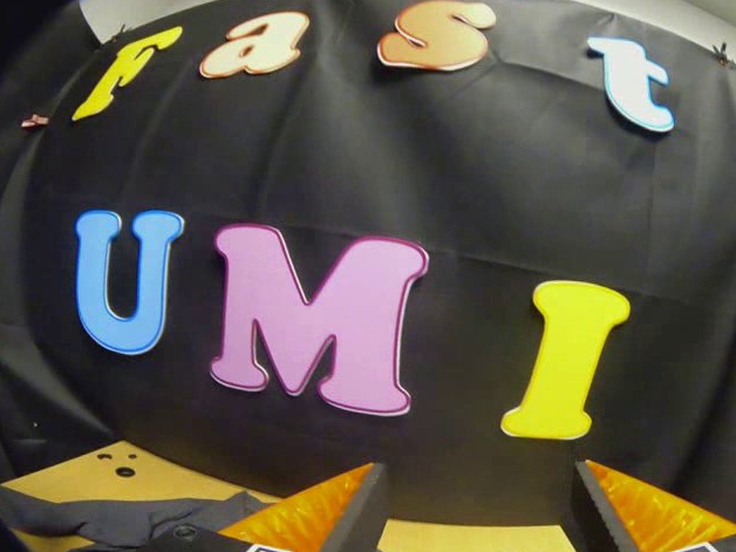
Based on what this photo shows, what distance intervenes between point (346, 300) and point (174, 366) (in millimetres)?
388

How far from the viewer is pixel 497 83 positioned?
0.580m

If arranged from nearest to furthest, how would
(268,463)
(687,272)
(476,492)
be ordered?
(687,272)
(476,492)
(268,463)

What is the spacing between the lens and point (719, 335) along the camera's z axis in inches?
18.34

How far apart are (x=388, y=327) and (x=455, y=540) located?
1.620 feet

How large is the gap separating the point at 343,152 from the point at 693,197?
26.03 inches

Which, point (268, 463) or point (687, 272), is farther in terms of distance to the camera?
point (268, 463)

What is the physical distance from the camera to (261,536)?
82 mm

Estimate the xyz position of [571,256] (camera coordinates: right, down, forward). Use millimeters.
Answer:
(314, -41, 526)

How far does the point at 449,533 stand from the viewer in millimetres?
566

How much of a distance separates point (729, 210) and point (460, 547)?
3.124 ft

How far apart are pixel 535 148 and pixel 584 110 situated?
15.7 cm

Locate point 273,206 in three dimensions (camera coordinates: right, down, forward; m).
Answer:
(-0.167, -0.133, 0.626)

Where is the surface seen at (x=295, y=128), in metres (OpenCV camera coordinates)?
(-0.151, -0.308, 0.649)

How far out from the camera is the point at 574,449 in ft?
1.711

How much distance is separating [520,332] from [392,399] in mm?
237

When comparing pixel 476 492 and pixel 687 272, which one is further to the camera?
pixel 476 492

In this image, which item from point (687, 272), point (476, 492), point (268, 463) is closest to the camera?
point (687, 272)

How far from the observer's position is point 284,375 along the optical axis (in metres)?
0.599

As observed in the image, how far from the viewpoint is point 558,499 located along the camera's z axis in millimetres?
538

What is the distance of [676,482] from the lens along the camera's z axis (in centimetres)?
44.4

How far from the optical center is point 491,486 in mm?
561
